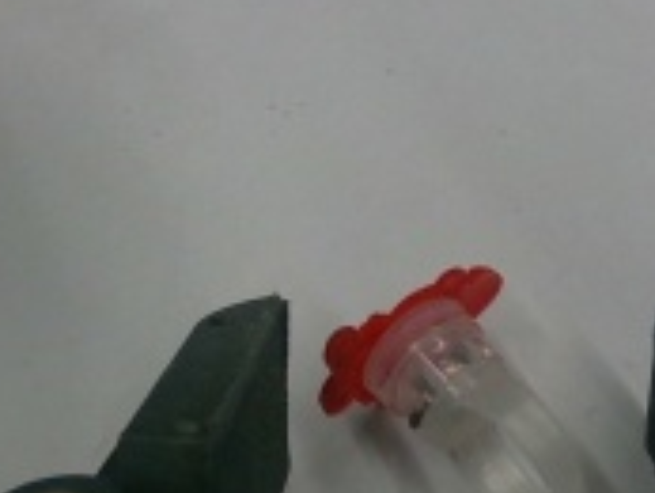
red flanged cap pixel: (x=410, y=320)
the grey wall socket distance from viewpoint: no grey wall socket in this image
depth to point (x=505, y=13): 159 mm
